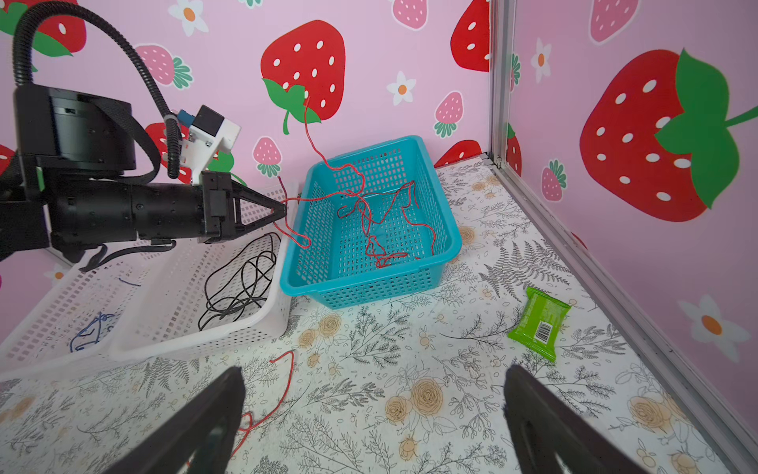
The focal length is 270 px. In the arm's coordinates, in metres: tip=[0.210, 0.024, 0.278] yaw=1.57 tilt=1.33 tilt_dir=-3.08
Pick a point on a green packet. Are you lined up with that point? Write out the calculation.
Green packet: pixel (546, 310)
Going straight down, the gripper lands: below the picture
Error right in the picture ≈ 0.168 m
Error up in the picture ≈ 0.166 m
Picture right, in the arm's axes = (cos(yaw), sin(yaw)) = (cos(1.57), sin(1.57)) = (0.001, 1.000)
Picture up, in the arm's axes = (-sin(yaw), cos(yaw)) = (-1.000, 0.001)
Move = error right × picture right + error up × picture up = 0.168 × (0.001, 1.000) + 0.166 × (-1.000, 0.001) = (-0.166, 0.168) m
Goal = tip + move = (0.210, 0.024) + (-0.166, 0.168) = (0.044, 0.192) m
Length of the move = √((-0.166)² + 0.168²) = 0.236 m
Lined up (within 0.02 m)? 0.236 ≥ 0.02, so no
